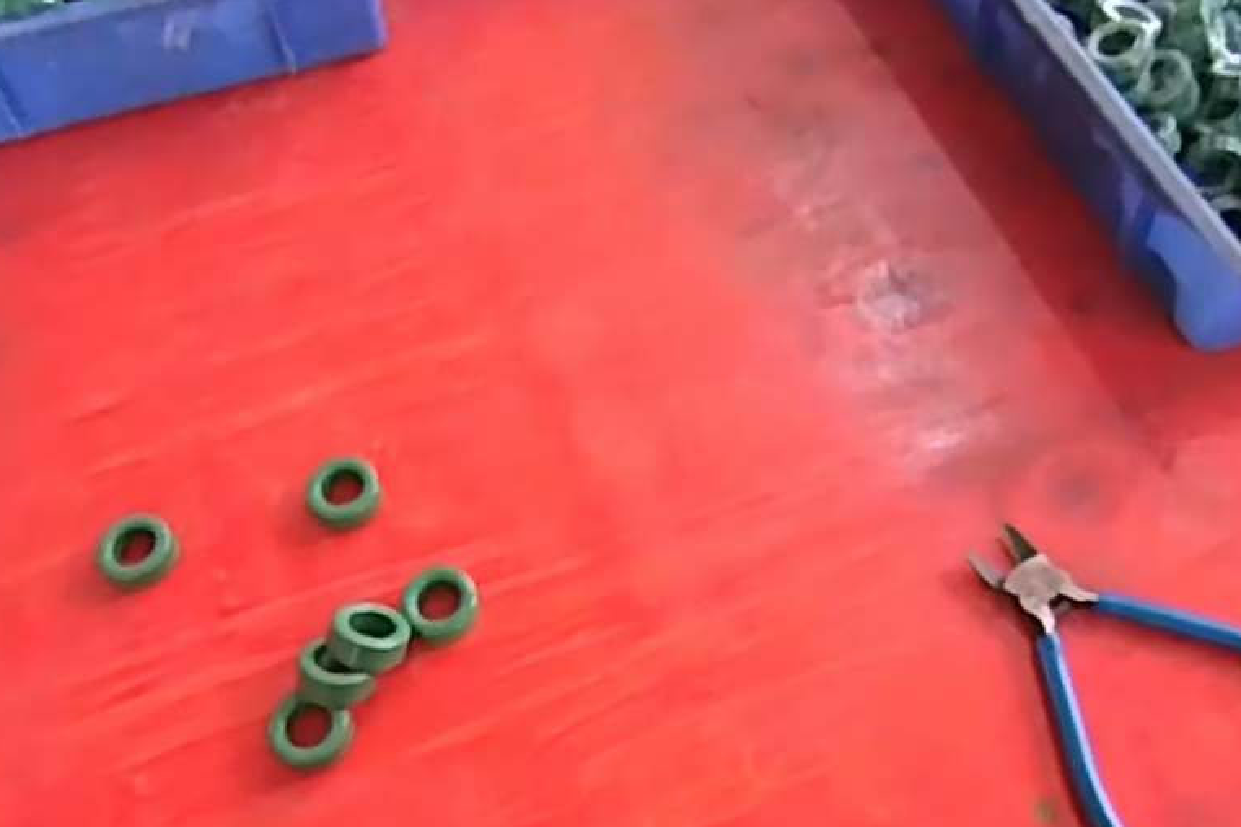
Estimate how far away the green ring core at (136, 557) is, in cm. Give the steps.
Edges: (93, 553), (178, 553)
Physical size ≈ 3.7 cm
Size in pixels = 178 - 93 = 85 px
Focal length ≈ 1220 px
Depth = focal length · physical size / size in pixels = 1220 · 3.7 / 85 = 53.1 cm
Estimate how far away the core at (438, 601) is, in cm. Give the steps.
Edges: (438, 566), (438, 646)
Physical size ≈ 3.3 cm
Size in pixels = 646 - 566 = 80 px
Depth = focal length · physical size / size in pixels = 1220 · 3.3 / 80 = 50.3 cm
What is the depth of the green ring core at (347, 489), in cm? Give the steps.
Edges: (304, 493), (381, 493)
Physical size ≈ 3.4 cm
Size in pixels = 381 - 304 = 77 px
Depth = focal length · physical size / size in pixels = 1220 · 3.4 / 77 = 53.9 cm
